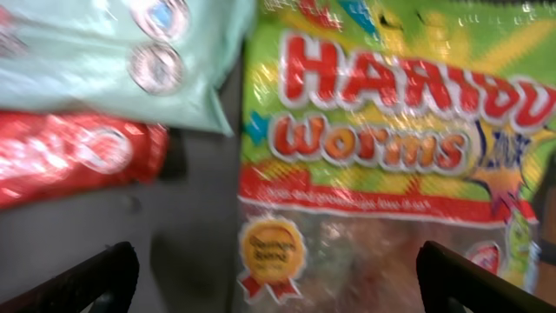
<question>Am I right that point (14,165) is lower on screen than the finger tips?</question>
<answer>No</answer>
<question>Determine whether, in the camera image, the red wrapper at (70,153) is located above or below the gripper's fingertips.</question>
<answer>Above</answer>
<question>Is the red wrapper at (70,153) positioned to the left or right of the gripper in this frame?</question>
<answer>Left</answer>
